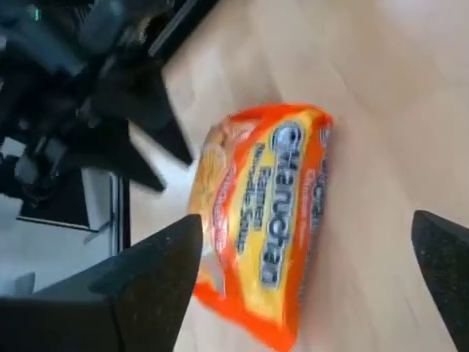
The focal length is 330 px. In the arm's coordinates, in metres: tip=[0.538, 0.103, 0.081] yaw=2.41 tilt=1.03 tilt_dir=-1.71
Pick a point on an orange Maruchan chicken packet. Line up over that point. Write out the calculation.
Orange Maruchan chicken packet: pixel (261, 175)
Going straight down, the gripper lands at: (403, 257)
Error right in the image ≈ -0.064 m
Error up in the image ≈ 0.052 m
Image right, in the arm's axes = (cos(yaw), sin(yaw)) = (cos(2.41), sin(2.41)) = (-0.744, 0.668)
Image up, in the arm's axes = (-sin(yaw), cos(yaw)) = (-0.668, -0.744)
Move = error right × image right + error up × image up = -0.064 × (-0.744, 0.668) + 0.052 × (-0.668, -0.744) = (0.013, -0.081) m
Target = tip + move = (0.538, 0.103) + (0.013, -0.081) = (0.551, 0.022) m
Distance to move = √(0.013² + (-0.081)²) = 0.082 m
Lined up before the move (within 0.02 m)? 0.082 ≥ 0.02, so no
